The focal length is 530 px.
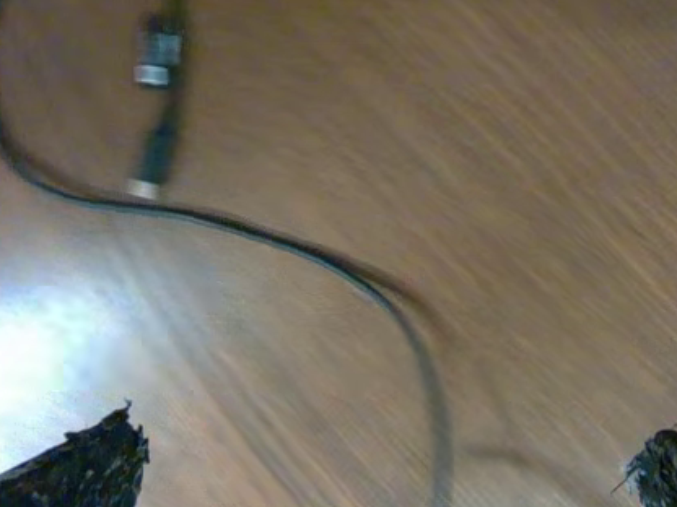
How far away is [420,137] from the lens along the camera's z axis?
21.7cm

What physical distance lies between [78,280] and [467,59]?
20.2 cm

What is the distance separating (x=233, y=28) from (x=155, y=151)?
6.5 centimetres

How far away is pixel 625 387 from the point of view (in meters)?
0.191

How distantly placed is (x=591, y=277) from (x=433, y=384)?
76mm

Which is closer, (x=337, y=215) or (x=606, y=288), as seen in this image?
(x=606, y=288)

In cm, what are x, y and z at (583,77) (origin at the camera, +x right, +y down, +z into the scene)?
(9.6, -7.0, 19.9)

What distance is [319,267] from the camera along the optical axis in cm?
22.8

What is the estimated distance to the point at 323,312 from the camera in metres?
0.227

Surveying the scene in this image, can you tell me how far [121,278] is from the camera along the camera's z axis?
0.256 m

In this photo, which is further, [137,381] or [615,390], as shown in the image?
[137,381]

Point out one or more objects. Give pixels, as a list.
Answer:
- single cord (290, 246)

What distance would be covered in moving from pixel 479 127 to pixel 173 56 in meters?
0.142

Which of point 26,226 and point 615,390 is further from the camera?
point 26,226

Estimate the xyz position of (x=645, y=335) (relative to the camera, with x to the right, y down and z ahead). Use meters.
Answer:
(0.118, 0.032, 0.189)

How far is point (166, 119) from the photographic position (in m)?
0.251

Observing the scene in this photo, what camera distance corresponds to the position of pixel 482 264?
20.8cm

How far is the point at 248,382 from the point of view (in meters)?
0.236
